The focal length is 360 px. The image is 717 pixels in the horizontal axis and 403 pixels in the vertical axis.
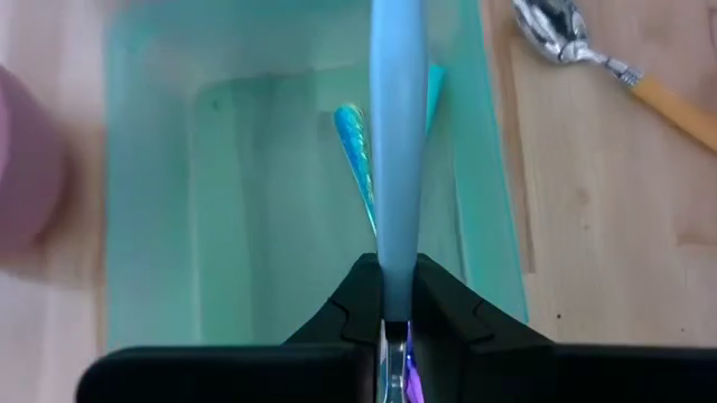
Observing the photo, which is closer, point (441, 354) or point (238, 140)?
point (441, 354)

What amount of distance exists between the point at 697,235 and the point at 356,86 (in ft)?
0.744

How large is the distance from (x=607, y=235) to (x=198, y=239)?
25.1cm

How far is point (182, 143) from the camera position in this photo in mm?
232

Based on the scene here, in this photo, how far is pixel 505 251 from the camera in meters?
0.219

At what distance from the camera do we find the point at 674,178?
220 millimetres

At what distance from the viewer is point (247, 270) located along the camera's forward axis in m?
0.224

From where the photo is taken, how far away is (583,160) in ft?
0.736

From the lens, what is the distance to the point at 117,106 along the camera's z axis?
242 mm

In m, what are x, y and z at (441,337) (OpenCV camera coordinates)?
(0.015, 0.026, 0.070)

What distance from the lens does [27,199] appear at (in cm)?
18.9

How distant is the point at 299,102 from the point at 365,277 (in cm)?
17.8

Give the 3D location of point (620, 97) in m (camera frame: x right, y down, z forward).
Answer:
(0.165, -0.068, 0.229)

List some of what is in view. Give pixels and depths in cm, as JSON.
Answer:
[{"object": "smooth pale-blue utensil handle", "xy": [394, 134], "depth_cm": 8.9}]

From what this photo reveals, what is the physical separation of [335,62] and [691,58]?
22.9 centimetres

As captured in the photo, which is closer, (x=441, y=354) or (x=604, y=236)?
(x=441, y=354)

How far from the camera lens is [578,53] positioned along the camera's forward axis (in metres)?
0.227

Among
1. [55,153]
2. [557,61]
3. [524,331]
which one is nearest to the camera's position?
[524,331]
